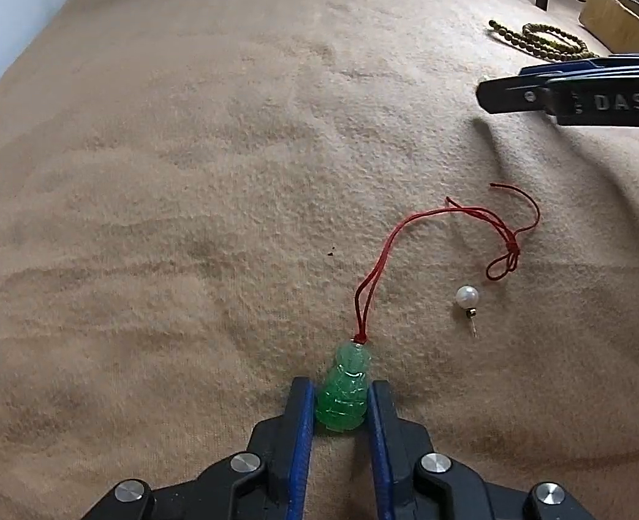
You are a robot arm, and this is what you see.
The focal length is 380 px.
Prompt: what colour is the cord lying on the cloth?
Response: the cord is red.

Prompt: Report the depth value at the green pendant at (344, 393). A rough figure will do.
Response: Maybe 4in.

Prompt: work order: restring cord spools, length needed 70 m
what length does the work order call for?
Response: 70 m

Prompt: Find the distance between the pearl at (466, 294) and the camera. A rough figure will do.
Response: 5in from the camera.

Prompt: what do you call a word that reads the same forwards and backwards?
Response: it's called a palindrome.

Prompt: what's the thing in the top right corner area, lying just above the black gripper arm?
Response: it's a string of small dark beads, like a bracelet or necklace.

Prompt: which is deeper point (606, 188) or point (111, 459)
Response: Point (606, 188), I'd say.

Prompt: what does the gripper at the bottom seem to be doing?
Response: picking up a pendant

